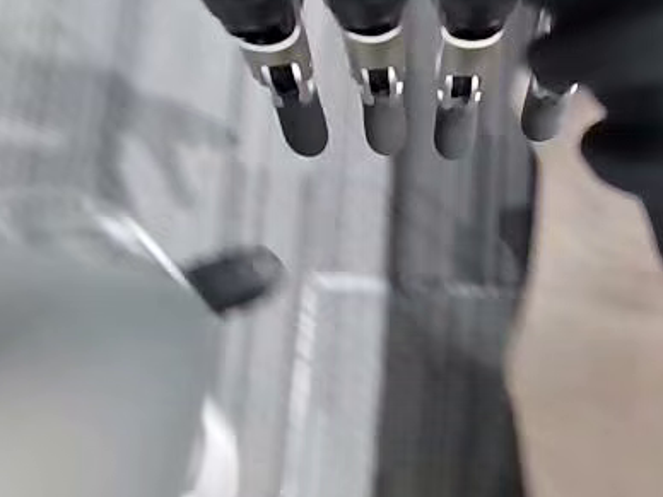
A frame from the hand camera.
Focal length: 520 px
Give the depth of point (387, 130) relative to the camera. roughly 17.3 cm
Depth estimate for point (624, 180), please. roughly 6.0 cm
Give me the range from the camera to point (142, 175). roughly 59.8 cm
Please identify which of point (440, 140) and point (183, 159) is nearest the camera. point (440, 140)
How far does point (568, 19) lie from the point of view of this shot? roughly 5.7 cm
